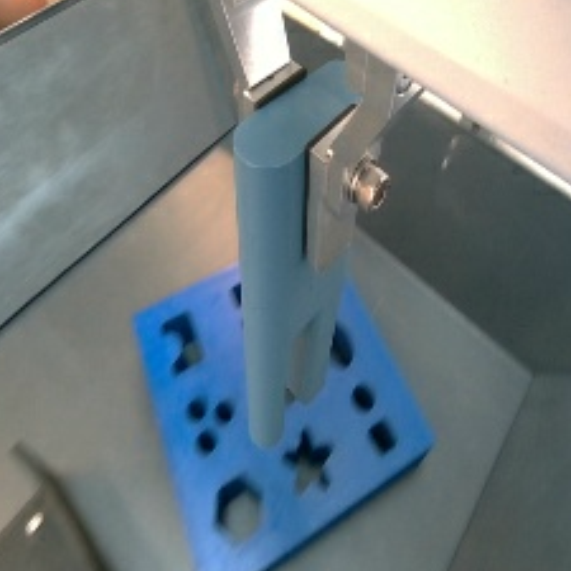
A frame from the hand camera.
Query: Please compare the surface at 513,549 and the surface at 158,26 and say which is nearer to the camera.
Options: the surface at 513,549 | the surface at 158,26
Result: the surface at 513,549
Query: Work out how far the surface at 359,275 is from the camera's viewpoint.
Options: 27.5 cm | 14.8 cm | 51.1 cm
Result: 51.1 cm
Query: The surface at 465,176 closer than 30 cm to the lens?
Options: No | Yes
Result: No
Query: What distance separates the surface at 432,216 from the camera?
Options: 12.2 cm | 23.9 cm | 46.8 cm
Result: 46.8 cm
